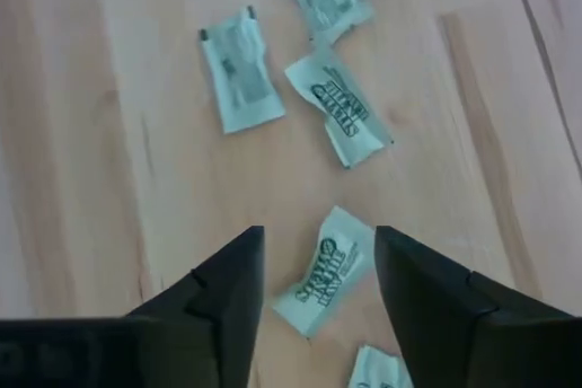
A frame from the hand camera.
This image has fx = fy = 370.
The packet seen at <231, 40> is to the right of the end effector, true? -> No.
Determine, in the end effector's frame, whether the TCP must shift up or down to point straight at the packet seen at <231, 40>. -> Up.
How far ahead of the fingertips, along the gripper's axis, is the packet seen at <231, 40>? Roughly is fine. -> 0.12 m.
